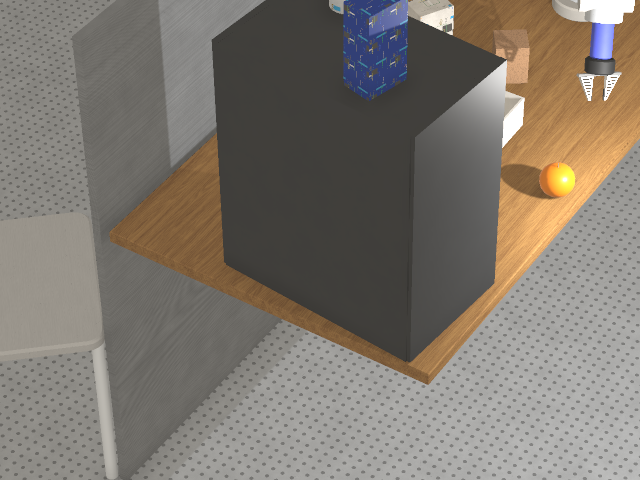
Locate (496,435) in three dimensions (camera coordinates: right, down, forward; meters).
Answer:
(0.414, 0.458, 5.121)

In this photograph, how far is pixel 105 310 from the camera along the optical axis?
4.67 meters

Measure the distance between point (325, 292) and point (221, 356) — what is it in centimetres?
99.2

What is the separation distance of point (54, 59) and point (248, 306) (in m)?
1.33

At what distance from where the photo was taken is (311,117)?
399.2 cm

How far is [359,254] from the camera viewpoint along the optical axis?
4126 mm

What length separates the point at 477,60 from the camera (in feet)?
13.14

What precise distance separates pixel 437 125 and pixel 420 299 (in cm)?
40.0

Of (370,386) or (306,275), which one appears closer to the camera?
(306,275)

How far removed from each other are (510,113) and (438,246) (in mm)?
656

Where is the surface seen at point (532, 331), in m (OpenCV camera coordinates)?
(0.523, 0.225, 5.378)

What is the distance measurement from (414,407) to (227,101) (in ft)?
4.31

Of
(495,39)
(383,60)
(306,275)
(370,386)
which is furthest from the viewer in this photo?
(370,386)

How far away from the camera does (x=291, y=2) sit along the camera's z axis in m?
4.15

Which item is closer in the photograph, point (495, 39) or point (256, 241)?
point (256, 241)

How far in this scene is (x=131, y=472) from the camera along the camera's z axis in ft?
16.50

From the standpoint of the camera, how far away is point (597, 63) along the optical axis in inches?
178.60

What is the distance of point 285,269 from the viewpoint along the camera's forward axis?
4307 mm

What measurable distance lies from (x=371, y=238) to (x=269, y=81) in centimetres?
35.0

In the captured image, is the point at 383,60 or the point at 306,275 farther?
the point at 306,275

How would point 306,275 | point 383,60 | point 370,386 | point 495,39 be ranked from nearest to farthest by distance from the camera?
point 383,60
point 306,275
point 495,39
point 370,386

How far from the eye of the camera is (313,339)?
5.37 m

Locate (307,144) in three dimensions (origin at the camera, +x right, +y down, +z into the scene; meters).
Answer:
(-0.023, -0.177, 4.044)
